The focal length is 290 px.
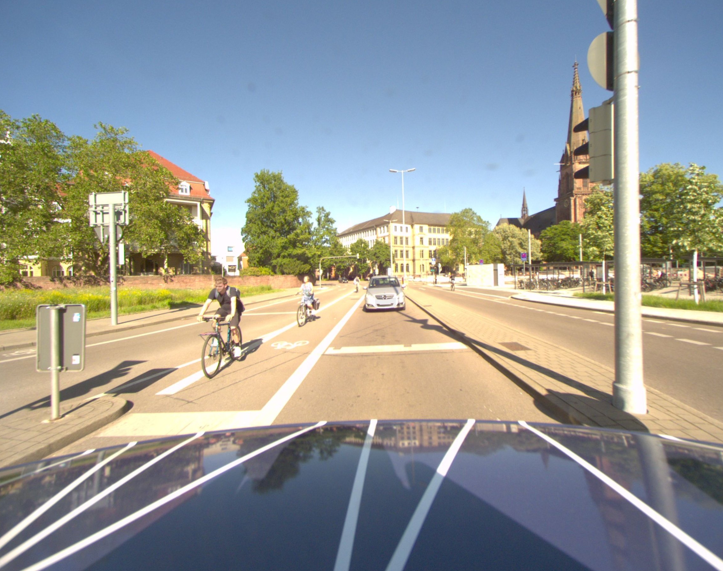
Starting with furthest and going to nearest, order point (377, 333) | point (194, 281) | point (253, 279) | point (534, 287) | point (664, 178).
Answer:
point (664, 178), point (253, 279), point (194, 281), point (534, 287), point (377, 333)

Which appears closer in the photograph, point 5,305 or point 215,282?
point 5,305

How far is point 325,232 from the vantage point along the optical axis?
5283 cm

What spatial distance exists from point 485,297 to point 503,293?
12.7 feet

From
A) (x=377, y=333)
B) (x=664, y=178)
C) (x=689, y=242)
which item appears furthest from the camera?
(x=664, y=178)

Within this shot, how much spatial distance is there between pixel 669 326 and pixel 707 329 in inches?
30.0

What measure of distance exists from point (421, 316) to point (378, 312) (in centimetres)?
318

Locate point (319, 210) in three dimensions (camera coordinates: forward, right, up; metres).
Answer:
(55.56, -8.07, 14.35)

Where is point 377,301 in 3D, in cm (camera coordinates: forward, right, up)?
(1276, 75, -70)

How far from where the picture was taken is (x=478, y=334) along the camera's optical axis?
7025mm

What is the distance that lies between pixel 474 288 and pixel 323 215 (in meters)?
35.1

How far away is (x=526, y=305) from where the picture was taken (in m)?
14.3

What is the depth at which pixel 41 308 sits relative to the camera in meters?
12.7

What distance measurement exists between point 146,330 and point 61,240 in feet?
93.9

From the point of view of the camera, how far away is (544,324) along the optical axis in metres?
8.77

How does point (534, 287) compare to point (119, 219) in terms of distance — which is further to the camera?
point (534, 287)

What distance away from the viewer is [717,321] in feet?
28.1

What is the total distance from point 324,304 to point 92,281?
3096 cm

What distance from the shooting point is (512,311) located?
477 inches

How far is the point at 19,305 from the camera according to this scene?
11.9 m

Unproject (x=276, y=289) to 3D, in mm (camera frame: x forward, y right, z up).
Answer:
(38206, -10975, -442)

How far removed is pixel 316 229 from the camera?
54652 mm

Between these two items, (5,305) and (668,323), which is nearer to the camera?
(668,323)
